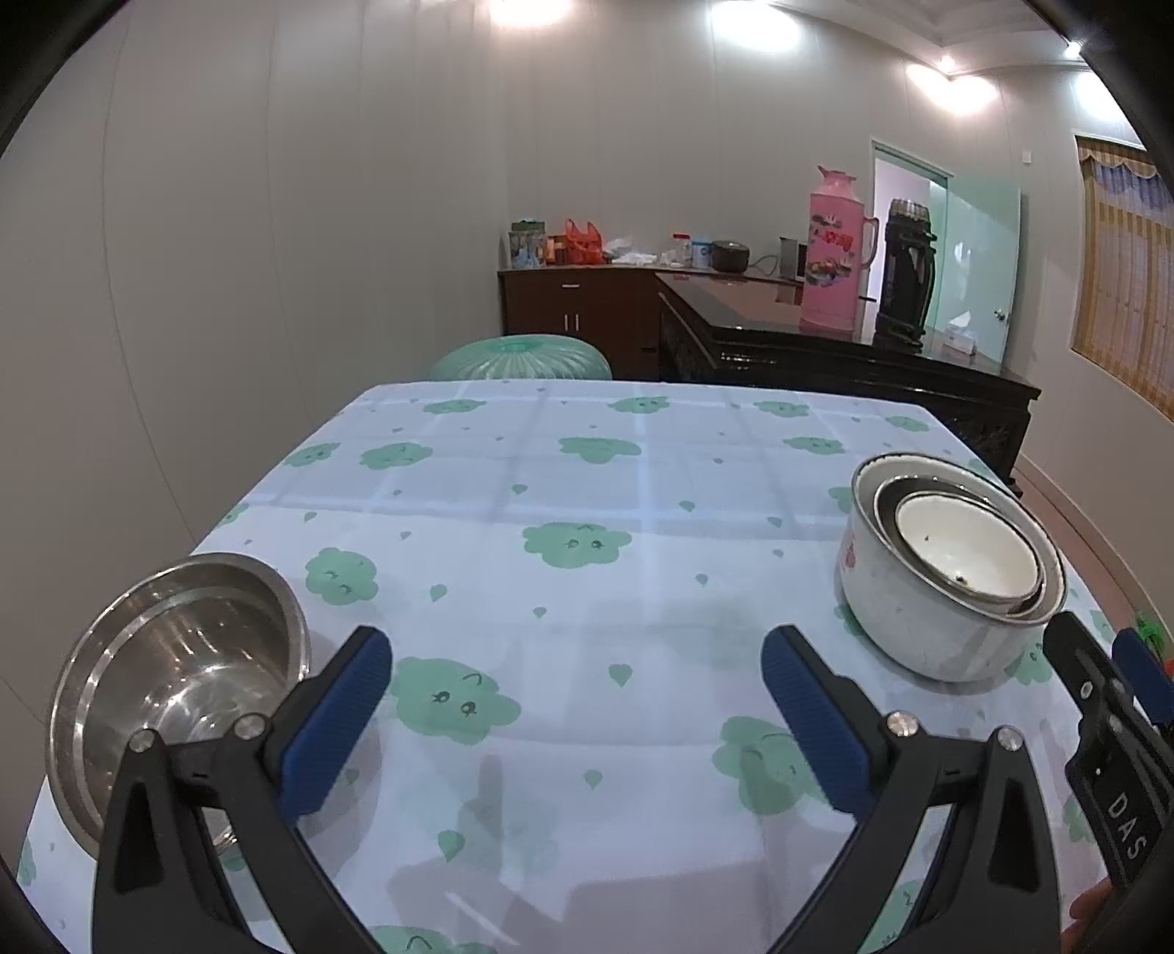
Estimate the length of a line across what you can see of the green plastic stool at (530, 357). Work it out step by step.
True size ≈ 46.9 cm
Edge pixels: (441, 358), (604, 357)
Size in the image = √((604 − 441)² + (358 − 357)²) = 163 px
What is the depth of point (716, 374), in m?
0.751
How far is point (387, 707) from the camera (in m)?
0.186
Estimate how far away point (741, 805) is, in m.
0.144
